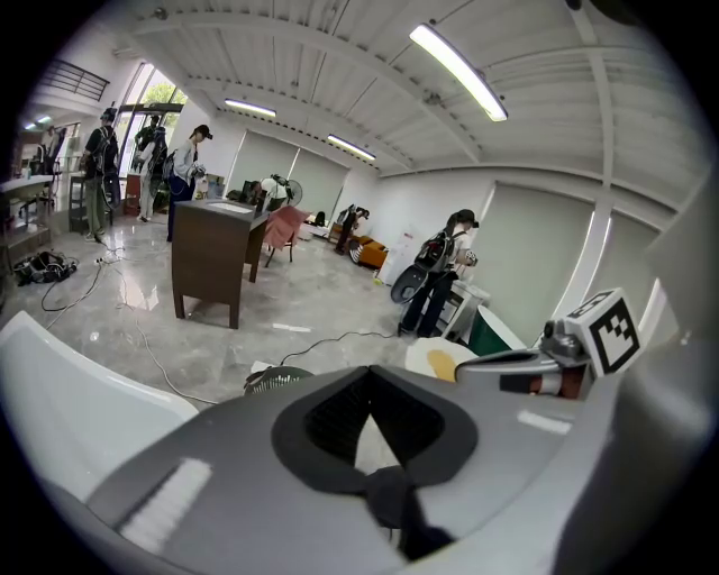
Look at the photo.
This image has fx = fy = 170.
From the look of it, the surface at x=335, y=231 is 5.17 metres from the camera.
The distance between the lens and the surface at x=362, y=362 is 1.23 metres.
From the viewpoint of this photo, the surface at x=491, y=211 is 2.10 metres away.
The surface at x=276, y=251 lies at roughly 2.68 metres from the camera.
Along the camera's viewing axis, the surface at x=367, y=353 is 1.34 metres out.
Weighing the surface at x=300, y=334 against the surface at x=445, y=222 for camera distance, the nearer is the surface at x=300, y=334.
The Euclidean distance from the surface at x=445, y=222 to the surface at x=362, y=362 measures 2.76 metres.
